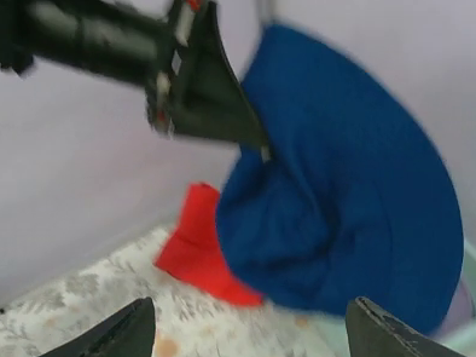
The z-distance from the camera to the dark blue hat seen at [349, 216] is 37.1 cm.
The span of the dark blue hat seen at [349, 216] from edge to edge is 17.1 cm.
